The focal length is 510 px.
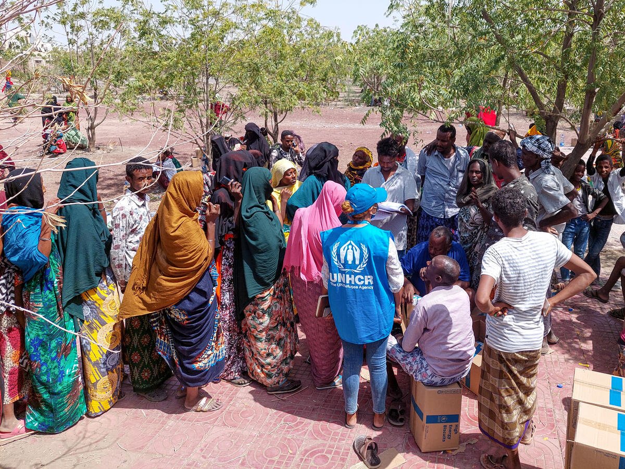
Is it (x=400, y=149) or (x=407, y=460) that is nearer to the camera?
(x=407, y=460)

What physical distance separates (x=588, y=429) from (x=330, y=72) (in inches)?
460

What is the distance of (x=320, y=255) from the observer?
4.23 meters

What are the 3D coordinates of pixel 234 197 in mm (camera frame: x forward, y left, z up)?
(4359, 662, 317)

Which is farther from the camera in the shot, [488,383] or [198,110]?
[198,110]

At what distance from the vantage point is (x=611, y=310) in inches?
227

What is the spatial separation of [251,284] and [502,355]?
201 centimetres

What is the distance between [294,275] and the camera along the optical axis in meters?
4.39

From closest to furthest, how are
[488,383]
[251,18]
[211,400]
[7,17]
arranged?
[7,17], [488,383], [211,400], [251,18]

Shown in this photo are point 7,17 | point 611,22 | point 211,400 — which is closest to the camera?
point 7,17

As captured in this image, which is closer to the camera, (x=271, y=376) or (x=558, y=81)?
(x=271, y=376)

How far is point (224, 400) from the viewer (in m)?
4.43

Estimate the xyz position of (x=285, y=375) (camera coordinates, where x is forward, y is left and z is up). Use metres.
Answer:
(4.55, 0.24, -1.25)

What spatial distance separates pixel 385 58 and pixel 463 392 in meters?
3.65

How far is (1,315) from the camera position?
374 centimetres

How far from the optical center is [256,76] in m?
10.4

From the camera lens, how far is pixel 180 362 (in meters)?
4.14

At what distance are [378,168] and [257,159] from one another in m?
2.27

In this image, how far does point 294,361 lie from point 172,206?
2.10m

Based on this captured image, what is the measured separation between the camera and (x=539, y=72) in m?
5.40

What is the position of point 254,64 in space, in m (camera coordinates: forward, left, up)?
(10.25, 1.16, 3.39)

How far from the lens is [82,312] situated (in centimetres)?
399

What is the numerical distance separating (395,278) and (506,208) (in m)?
0.92
